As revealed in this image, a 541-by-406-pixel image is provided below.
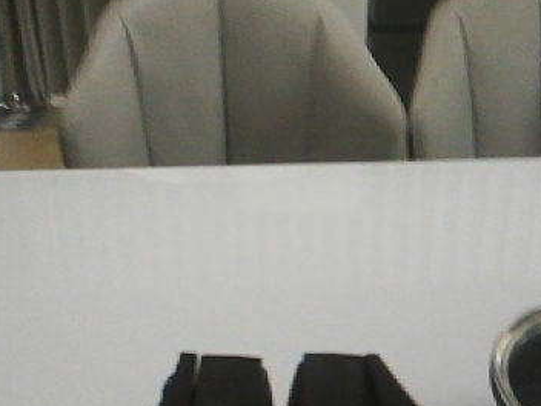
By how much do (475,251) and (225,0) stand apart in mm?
647

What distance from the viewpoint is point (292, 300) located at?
0.587m

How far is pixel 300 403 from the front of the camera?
4.04 inches

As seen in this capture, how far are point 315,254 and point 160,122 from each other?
0.520 metres

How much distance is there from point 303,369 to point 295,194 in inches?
27.21

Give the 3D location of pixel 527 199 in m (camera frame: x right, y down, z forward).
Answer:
(0.269, -0.004, 0.788)

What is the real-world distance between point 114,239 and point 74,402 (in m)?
0.240

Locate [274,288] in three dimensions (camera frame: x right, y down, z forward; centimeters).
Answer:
(0.3, 6.9, 60.5)

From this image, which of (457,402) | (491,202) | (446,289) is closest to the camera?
(457,402)

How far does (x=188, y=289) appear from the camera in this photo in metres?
0.602

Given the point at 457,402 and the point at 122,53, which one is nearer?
the point at 457,402

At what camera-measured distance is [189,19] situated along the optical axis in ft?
3.711

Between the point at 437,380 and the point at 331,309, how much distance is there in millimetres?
111

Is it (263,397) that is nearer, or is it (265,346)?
(263,397)

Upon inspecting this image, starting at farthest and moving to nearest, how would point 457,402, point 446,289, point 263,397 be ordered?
point 446,289
point 457,402
point 263,397

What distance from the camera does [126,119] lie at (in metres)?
1.076

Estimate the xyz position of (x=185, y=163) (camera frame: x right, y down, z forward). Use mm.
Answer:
(-129, -59, 1141)

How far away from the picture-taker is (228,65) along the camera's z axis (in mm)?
1153

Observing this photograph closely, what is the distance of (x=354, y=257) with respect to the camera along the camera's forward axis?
25.97 inches

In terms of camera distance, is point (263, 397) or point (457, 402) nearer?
point (263, 397)

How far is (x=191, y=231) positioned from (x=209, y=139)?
1.515 feet

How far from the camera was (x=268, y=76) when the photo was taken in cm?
114.1

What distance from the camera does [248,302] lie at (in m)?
0.584
